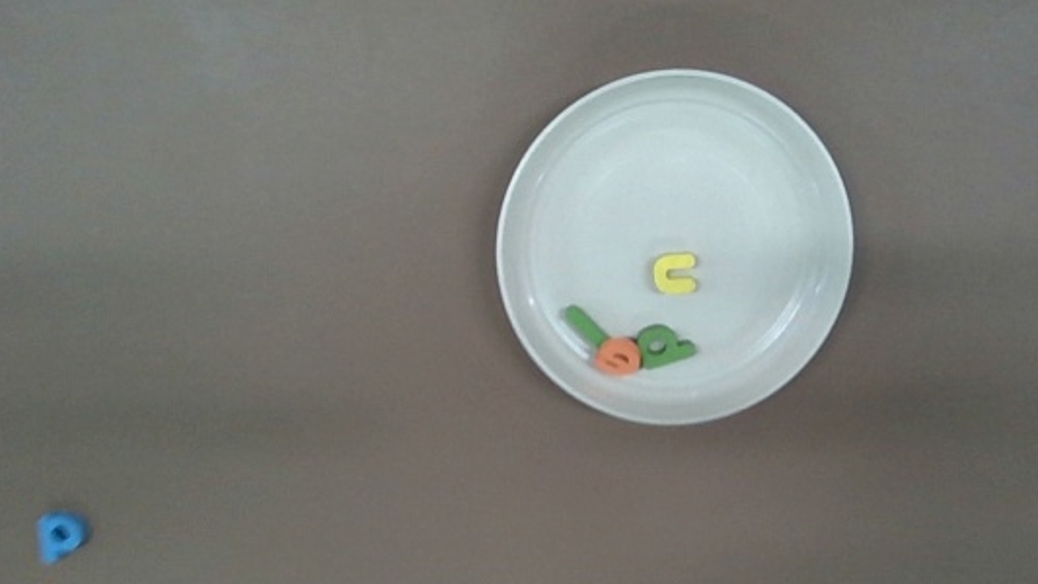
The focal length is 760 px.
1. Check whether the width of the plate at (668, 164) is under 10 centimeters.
no
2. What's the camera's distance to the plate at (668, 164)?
~42.6 centimeters
